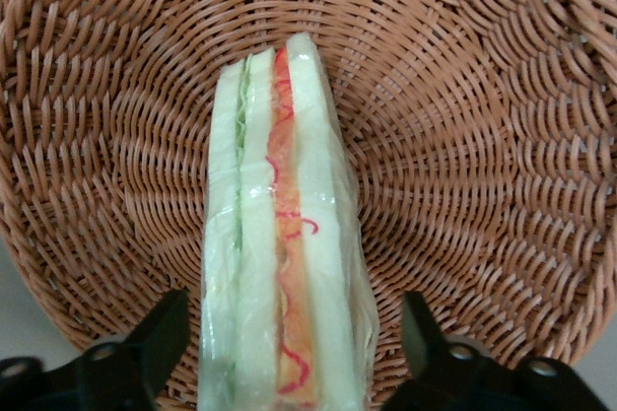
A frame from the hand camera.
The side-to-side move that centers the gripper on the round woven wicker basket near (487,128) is 9.1 cm to the right.
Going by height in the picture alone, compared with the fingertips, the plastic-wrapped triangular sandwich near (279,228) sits higher.
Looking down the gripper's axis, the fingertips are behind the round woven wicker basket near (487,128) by 4.1 cm.
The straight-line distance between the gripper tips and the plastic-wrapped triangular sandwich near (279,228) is 4.6 cm.
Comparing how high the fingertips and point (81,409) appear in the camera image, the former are higher.
